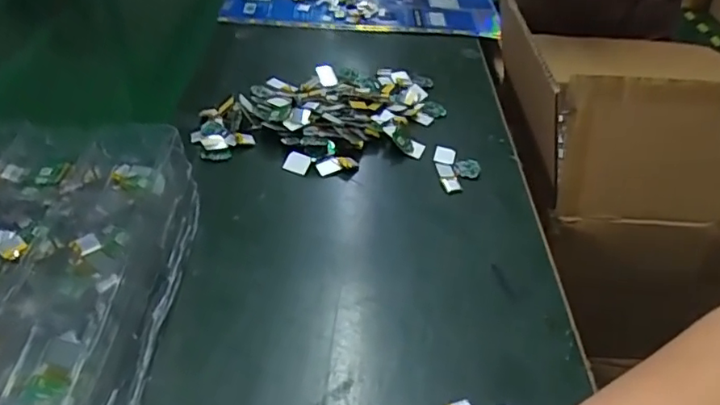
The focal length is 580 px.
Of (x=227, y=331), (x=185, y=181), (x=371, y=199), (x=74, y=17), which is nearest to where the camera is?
(x=227, y=331)

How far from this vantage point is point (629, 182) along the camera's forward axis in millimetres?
542

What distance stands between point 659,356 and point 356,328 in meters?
0.181

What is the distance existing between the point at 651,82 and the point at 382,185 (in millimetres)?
260

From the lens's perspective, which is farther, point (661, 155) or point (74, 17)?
point (74, 17)

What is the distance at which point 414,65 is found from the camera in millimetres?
672

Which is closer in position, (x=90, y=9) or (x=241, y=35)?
(x=241, y=35)

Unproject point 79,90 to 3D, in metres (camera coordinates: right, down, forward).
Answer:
(-0.738, -0.294, 1.524)

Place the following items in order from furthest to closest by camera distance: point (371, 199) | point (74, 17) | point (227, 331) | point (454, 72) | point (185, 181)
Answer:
point (74, 17), point (454, 72), point (371, 199), point (185, 181), point (227, 331)

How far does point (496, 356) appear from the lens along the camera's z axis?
37.9 cm

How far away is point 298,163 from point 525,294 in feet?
0.735

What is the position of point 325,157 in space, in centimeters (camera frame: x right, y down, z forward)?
(-3.1, -4.1, 52.4)

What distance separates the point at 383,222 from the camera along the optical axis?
18.77 inches

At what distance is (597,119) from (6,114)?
59.25 inches

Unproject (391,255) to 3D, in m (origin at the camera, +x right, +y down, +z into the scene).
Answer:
(0.024, 0.041, 0.446)

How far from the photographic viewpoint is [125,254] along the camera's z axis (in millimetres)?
363

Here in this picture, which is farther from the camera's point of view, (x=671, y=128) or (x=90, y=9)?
(x=90, y=9)

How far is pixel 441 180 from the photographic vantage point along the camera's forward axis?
0.522 metres

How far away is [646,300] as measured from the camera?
64.7 centimetres

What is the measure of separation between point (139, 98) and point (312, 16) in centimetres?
96.0

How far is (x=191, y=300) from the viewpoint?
39.1 centimetres

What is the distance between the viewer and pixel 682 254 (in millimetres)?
589

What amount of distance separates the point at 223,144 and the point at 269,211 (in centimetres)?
9.9
